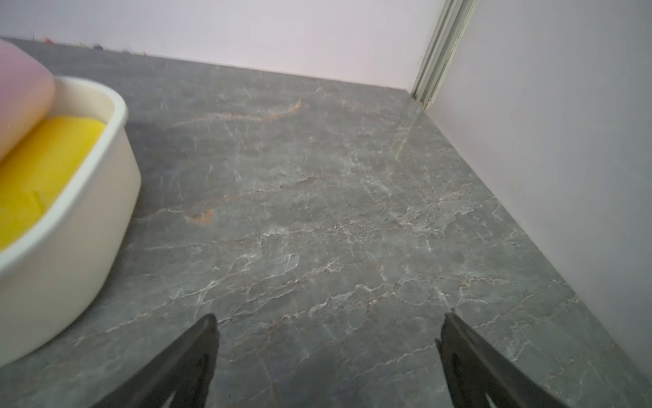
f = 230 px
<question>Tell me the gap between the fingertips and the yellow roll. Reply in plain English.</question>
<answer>Around 18.1 cm to the yellow roll.</answer>
